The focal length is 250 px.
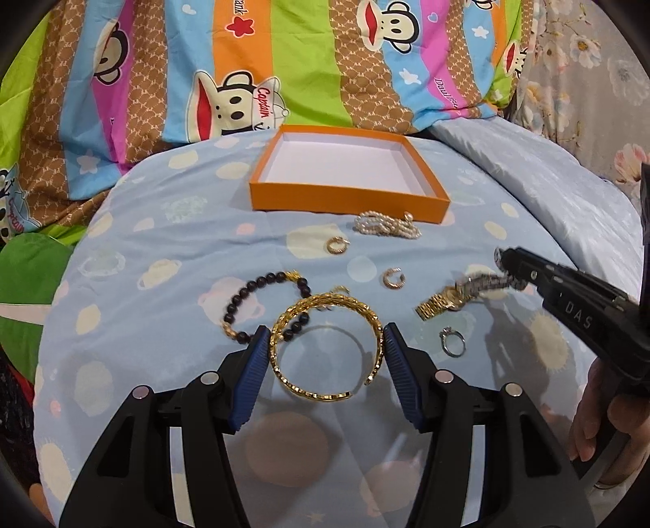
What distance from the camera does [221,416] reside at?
0.060m

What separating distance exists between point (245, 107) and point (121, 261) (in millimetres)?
381

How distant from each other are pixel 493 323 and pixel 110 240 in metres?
0.393

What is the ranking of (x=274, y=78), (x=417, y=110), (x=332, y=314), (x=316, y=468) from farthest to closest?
(x=417, y=110) > (x=274, y=78) > (x=332, y=314) > (x=316, y=468)

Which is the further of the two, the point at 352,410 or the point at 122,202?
the point at 122,202

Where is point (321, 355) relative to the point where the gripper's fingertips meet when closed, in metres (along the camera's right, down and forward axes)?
(-0.002, 0.024, 0.023)

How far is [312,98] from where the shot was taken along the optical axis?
45.2 centimetres

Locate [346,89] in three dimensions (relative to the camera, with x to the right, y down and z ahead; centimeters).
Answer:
(4.9, -39.3, 46.6)

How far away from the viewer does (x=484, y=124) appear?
56.9 cm

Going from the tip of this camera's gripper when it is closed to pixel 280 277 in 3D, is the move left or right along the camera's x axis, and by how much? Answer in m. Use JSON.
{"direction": "left", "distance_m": 0.033}

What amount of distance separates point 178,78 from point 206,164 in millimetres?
285

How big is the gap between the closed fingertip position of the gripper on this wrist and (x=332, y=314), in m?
0.044

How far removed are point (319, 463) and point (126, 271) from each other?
0.224 metres

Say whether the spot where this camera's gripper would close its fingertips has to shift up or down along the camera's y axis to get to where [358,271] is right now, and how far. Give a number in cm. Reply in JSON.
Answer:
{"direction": "up", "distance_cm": 2.9}

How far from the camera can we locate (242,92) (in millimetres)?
403

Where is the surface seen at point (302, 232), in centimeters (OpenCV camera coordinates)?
(-2.0, -2.9, 22.8)

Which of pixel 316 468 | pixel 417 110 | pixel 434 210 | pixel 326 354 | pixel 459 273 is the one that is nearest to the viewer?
pixel 316 468

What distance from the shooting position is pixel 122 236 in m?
0.211

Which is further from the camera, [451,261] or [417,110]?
[417,110]

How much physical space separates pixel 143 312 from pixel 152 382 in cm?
6.0

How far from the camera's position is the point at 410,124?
1.533 feet

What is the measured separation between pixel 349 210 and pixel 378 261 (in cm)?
6.5

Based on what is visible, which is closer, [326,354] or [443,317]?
[326,354]

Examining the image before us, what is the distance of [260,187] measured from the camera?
22.6 cm

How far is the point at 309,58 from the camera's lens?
1.355 feet

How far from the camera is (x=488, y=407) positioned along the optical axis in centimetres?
5.8

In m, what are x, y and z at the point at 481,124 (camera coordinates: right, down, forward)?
(0.468, -0.416, 0.555)
